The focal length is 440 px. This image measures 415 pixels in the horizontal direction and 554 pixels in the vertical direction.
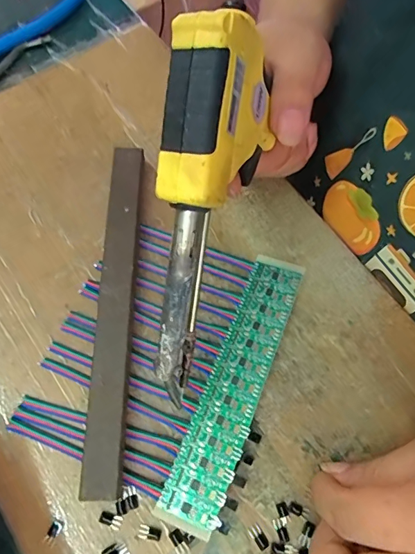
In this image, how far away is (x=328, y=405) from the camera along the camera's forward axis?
0.260 m

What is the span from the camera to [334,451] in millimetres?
251

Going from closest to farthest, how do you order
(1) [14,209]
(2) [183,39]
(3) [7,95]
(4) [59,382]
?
(2) [183,39] → (4) [59,382] → (1) [14,209] → (3) [7,95]

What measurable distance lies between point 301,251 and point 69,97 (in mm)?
210

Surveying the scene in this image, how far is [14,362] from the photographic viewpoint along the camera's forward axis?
0.857 feet

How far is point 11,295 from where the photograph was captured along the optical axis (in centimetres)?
27.7

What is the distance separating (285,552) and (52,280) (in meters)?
0.208

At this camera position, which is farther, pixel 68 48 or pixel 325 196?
pixel 68 48

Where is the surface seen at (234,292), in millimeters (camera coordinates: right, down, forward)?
(18, 10, 281)

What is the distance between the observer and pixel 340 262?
0.293m

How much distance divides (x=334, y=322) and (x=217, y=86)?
16.5 cm

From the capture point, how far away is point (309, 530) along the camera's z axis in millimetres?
234

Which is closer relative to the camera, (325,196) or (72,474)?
(72,474)

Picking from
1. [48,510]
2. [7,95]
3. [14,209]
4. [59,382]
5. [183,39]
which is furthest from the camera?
[7,95]

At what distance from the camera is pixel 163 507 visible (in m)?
0.233

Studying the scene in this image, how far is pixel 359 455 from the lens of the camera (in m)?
0.250

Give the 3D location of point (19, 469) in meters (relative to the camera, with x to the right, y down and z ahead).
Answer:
(-0.104, 0.106, 0.243)

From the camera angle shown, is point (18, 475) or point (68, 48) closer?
point (18, 475)

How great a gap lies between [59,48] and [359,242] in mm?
282

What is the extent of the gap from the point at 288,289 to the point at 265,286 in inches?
0.60

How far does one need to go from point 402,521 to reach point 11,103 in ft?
1.192

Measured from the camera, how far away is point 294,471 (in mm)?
246

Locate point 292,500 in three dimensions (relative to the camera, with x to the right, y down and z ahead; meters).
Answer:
(0.047, 0.124, 0.240)
